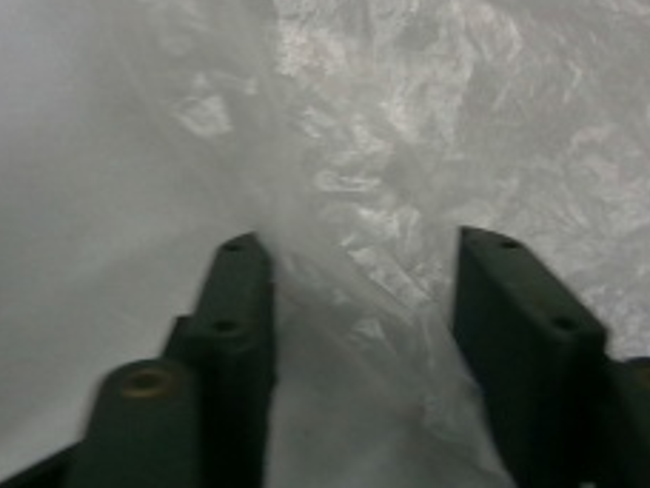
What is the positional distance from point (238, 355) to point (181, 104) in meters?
0.048

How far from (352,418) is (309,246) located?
1.10 inches

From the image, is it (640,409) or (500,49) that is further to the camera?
(500,49)

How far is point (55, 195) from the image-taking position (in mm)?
115

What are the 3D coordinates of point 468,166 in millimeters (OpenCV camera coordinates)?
(25, -13, 107)

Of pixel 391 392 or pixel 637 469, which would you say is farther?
pixel 391 392

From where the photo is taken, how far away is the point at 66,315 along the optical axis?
11.3 cm

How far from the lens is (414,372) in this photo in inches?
3.89

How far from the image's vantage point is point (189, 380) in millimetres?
68

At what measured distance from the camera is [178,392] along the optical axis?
6.6 centimetres

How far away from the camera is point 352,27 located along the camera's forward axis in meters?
0.108

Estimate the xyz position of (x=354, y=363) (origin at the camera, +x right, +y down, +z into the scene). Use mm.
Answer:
(5, 19, 99)

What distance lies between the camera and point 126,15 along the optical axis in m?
0.113

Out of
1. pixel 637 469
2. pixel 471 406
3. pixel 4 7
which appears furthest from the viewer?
pixel 4 7

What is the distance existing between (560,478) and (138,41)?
93 millimetres

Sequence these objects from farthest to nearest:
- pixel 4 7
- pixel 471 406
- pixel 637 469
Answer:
pixel 4 7 → pixel 471 406 → pixel 637 469

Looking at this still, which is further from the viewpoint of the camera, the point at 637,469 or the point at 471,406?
the point at 471,406

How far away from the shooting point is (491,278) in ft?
0.281

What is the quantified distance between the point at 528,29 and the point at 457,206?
0.038m

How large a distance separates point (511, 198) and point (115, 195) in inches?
2.85

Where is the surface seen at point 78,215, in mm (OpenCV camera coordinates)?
(-46, -5, 115)

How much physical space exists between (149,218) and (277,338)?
0.121 feet

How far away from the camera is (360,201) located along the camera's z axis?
10.2 cm
